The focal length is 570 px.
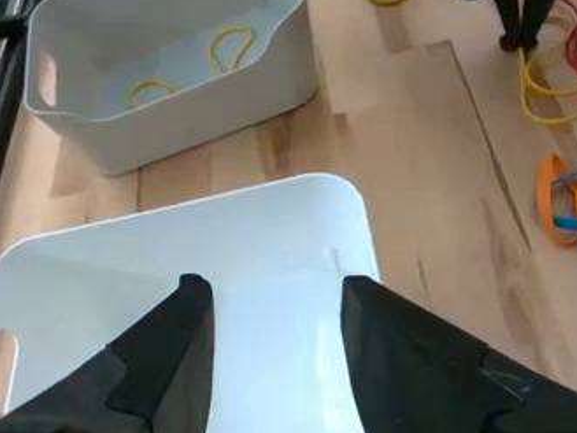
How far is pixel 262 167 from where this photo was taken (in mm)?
382

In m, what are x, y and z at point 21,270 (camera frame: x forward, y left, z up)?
(0.290, 0.142, -0.029)

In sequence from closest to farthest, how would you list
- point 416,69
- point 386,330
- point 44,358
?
point 386,330, point 44,358, point 416,69

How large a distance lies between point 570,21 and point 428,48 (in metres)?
0.09

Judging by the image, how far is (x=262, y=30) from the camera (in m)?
0.45

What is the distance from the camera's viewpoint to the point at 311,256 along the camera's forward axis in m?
0.31

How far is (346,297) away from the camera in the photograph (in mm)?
103

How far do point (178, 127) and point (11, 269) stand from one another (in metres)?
0.15

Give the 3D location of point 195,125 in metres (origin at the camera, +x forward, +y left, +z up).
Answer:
(0.384, 0.064, 0.062)

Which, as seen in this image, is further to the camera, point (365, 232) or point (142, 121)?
point (142, 121)

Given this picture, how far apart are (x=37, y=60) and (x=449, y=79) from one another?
0.947 ft

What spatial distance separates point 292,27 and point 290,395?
211 millimetres

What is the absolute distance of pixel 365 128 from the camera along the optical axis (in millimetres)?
378

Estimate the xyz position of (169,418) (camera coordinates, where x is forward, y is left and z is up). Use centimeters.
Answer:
(6.5, 1.4, -2.3)

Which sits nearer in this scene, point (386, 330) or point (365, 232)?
point (386, 330)

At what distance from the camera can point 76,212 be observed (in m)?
0.40

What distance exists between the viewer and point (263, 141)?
393 millimetres

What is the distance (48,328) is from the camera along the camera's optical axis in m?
0.31

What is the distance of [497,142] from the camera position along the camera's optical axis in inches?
13.71

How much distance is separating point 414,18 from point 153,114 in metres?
0.20

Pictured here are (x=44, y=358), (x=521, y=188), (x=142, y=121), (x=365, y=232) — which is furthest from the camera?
(x=142, y=121)

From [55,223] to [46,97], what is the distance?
3.62 inches

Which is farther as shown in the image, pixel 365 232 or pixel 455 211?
pixel 455 211
